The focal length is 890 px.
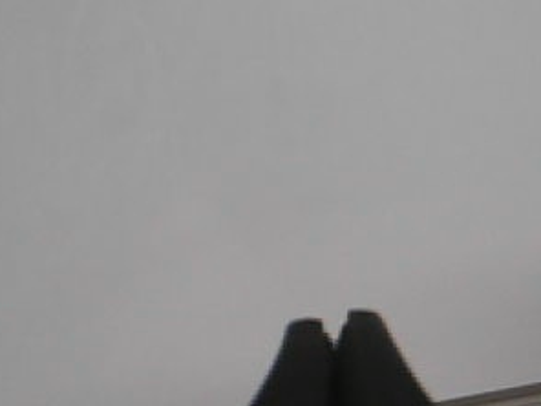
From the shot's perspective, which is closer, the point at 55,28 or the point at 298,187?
the point at 298,187

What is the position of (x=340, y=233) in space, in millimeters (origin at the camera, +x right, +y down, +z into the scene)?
(23, 10, 290)

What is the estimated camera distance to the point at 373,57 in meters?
0.283

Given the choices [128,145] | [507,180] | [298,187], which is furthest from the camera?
[128,145]

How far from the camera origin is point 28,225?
35.5 cm

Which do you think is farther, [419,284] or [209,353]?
[209,353]

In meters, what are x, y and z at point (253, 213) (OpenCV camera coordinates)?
(-0.006, 0.003, 0.306)

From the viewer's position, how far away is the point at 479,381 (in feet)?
0.875

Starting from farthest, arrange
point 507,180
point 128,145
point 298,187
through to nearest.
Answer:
point 128,145 > point 298,187 > point 507,180

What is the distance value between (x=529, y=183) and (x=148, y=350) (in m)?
0.147

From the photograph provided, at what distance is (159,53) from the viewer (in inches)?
12.87

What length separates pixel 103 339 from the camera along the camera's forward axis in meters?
0.335

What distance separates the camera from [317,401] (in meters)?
0.092

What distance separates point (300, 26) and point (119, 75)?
0.253 feet

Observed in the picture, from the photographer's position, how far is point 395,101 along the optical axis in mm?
279

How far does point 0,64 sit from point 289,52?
0.434 feet

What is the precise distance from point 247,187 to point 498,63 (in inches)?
3.75

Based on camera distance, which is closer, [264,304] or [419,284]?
[419,284]

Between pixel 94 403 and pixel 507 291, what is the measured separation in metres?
0.159

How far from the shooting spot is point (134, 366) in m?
0.329

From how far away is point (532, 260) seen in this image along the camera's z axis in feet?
0.849

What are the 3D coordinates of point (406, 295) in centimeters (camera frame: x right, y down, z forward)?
(4.2, 2.9, 27.9)

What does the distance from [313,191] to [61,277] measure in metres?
0.110
